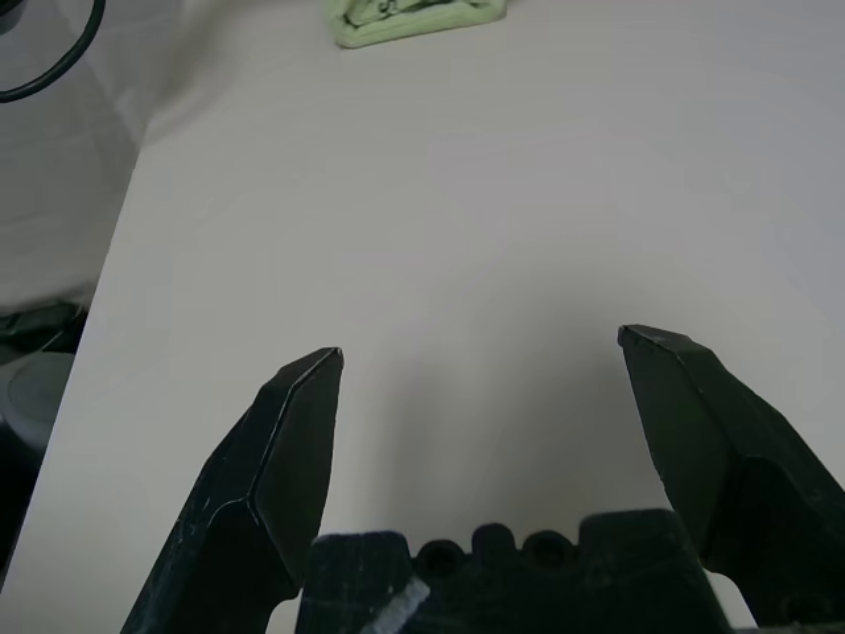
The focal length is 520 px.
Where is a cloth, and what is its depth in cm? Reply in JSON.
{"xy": [362, 23], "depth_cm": 39.9}
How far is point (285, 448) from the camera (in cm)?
9.0
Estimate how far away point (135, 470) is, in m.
0.180
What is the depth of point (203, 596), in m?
0.068
